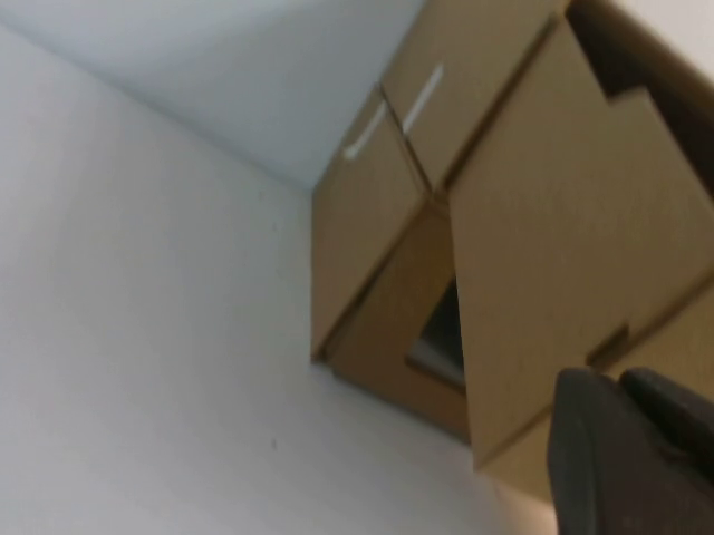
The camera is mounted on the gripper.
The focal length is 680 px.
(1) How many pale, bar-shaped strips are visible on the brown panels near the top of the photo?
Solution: Two strips
(2) What's the camera's distance to the spot at (364, 234)?
Solution: Roughly 514 millimetres
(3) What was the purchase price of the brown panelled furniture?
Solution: The purchase price cannot be determined from the photo.
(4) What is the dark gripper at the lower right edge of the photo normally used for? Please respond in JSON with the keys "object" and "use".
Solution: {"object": "gripper", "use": "grasping and holding objects"}
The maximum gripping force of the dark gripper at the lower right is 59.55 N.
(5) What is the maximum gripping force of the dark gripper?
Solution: 59.55 N
